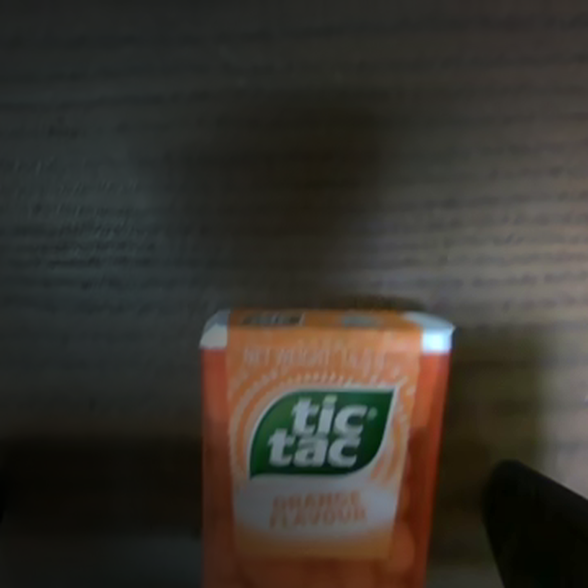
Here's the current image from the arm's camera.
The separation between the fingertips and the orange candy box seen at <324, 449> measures 1.1 inches.
